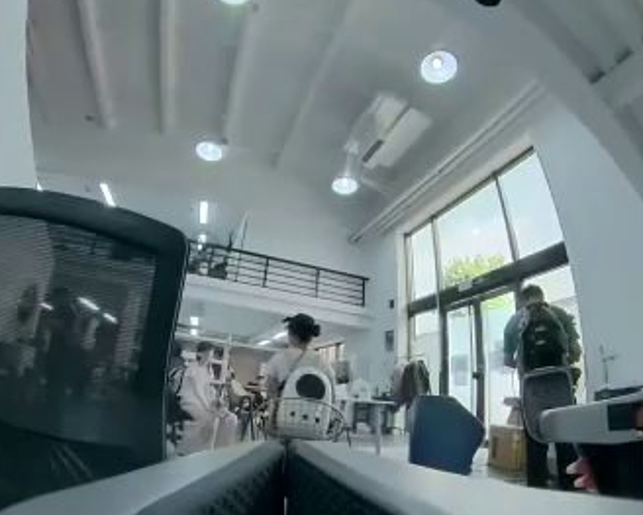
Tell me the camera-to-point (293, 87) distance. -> 5.56 meters
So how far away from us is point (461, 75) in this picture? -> 4.77 meters
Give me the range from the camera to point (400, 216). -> 6.93 meters
